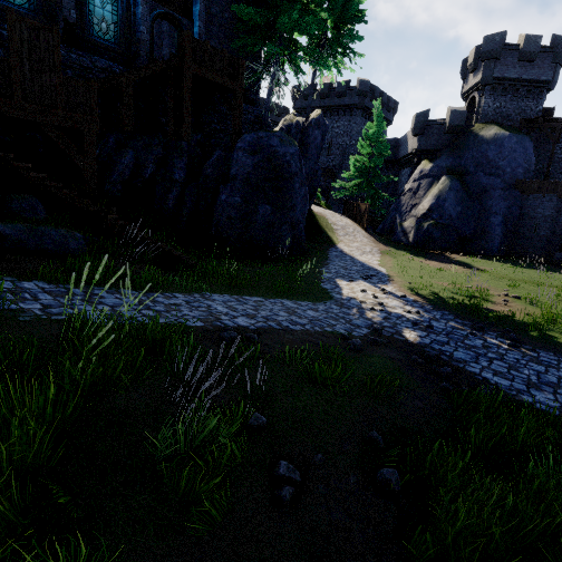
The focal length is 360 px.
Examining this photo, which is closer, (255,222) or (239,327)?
(239,327)

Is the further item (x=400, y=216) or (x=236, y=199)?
(x=400, y=216)

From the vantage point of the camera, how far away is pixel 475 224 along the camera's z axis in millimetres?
26431

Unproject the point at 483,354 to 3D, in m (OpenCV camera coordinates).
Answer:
(5.08, 1.83, 8.65)

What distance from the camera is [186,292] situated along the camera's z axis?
9.32m

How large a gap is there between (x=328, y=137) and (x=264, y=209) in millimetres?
34488

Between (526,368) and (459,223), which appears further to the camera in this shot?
(459,223)

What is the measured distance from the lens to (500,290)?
51.5 feet

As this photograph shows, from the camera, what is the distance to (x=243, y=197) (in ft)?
57.8

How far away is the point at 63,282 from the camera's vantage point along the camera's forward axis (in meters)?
7.27

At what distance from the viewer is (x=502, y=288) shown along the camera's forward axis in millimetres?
16200

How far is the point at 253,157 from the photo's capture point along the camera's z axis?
672 inches

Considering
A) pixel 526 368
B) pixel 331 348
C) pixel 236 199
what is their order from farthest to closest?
pixel 236 199, pixel 526 368, pixel 331 348

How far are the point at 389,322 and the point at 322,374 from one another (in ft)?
17.3

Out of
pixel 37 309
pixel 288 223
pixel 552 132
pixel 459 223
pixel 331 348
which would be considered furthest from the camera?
pixel 552 132

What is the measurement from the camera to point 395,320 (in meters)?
10.6

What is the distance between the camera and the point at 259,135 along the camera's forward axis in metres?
17.0

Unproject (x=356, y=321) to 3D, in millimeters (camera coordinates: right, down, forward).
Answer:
(2184, 1172, 10133)

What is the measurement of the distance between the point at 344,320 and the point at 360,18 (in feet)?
68.8

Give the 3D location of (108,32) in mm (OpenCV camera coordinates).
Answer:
(-7032, -10198, 15015)

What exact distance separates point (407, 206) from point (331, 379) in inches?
1099

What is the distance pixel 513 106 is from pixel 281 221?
1001 inches

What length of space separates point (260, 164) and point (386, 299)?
29.8 feet
